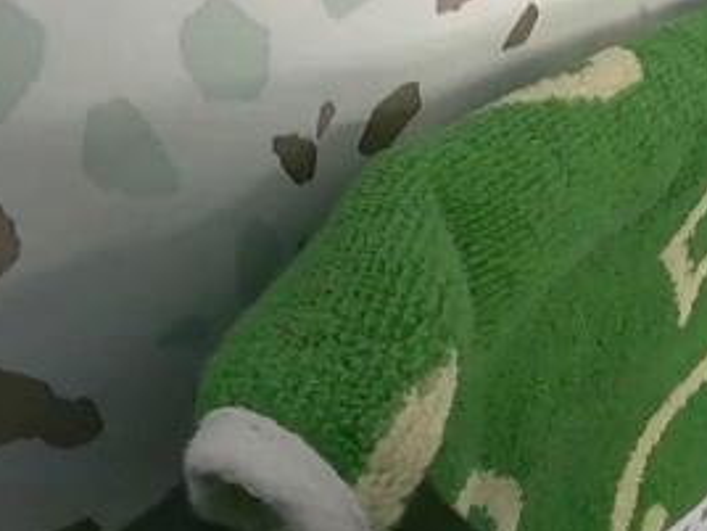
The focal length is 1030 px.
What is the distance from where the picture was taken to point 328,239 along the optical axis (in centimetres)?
12.6

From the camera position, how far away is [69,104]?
11.1 cm

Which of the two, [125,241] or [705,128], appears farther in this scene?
[705,128]

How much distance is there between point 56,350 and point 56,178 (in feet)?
0.072

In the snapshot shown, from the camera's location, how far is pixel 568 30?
17.9 cm

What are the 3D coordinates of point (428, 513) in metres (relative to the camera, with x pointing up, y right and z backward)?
(-0.025, 0.007, -0.102)

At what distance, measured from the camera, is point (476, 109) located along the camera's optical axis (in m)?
0.168

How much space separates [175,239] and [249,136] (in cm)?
1.6

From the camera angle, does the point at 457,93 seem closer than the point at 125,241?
No

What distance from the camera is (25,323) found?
0.387 feet

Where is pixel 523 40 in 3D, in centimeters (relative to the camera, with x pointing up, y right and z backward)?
(3.7, 2.8, -17.0)

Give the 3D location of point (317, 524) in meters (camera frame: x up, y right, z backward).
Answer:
(-0.025, -0.003, -0.100)

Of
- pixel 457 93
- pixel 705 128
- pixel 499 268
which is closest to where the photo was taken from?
pixel 499 268

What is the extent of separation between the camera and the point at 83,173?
4.56 inches

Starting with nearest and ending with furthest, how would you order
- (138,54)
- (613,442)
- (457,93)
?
(138,54), (457,93), (613,442)

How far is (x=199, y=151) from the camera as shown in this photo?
12.7 centimetres

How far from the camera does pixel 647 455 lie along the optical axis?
232 millimetres

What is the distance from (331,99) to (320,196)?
0.048ft

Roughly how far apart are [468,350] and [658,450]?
12.6 centimetres

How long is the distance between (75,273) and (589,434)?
4.81 inches

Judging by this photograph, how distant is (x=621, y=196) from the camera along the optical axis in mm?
165

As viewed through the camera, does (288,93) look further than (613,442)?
No

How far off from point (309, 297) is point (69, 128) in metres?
0.032
